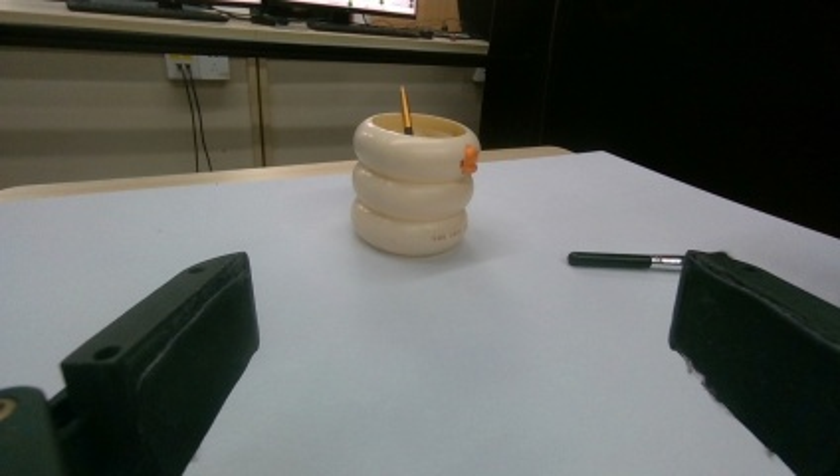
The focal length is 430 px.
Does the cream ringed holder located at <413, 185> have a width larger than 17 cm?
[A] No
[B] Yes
A
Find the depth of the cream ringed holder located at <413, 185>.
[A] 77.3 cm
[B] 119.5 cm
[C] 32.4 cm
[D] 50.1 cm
C
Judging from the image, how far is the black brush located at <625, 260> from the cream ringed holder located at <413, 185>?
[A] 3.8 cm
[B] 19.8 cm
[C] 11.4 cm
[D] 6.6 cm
B
